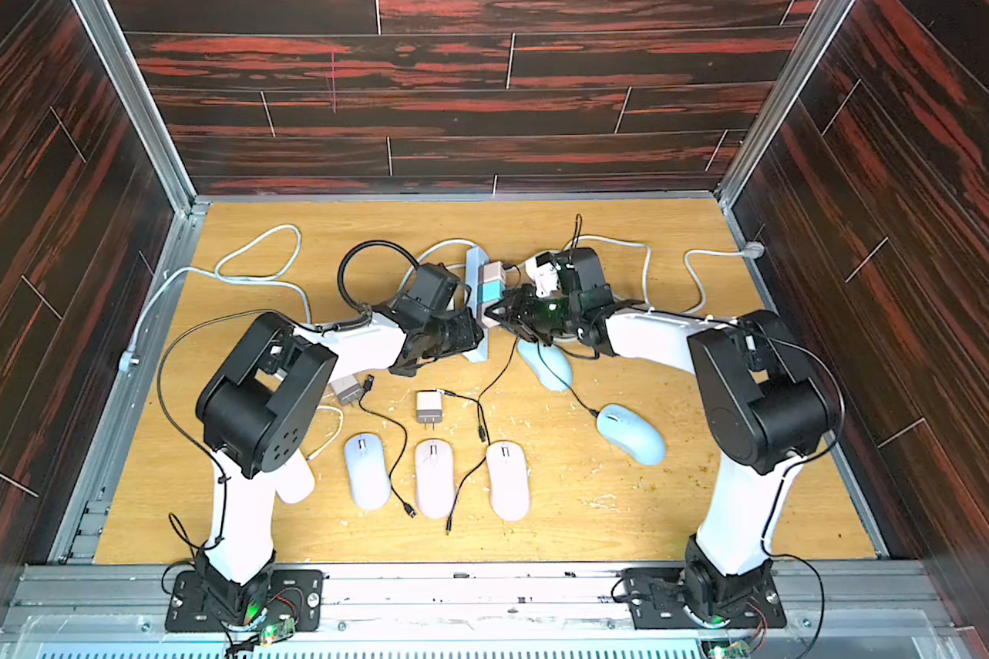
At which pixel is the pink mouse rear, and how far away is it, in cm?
(509, 481), 83.6 cm
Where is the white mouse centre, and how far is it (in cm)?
(366, 453), 84.9 cm
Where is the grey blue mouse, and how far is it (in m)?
(623, 428), 0.886 m
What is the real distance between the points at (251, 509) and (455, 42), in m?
0.764
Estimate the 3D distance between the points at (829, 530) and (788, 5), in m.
0.818
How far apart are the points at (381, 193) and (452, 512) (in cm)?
69.1
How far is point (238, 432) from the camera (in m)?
0.520
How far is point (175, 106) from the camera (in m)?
1.073
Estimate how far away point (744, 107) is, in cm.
108.8
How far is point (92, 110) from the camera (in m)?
0.937
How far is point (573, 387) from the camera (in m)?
0.935
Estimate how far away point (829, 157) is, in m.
0.938
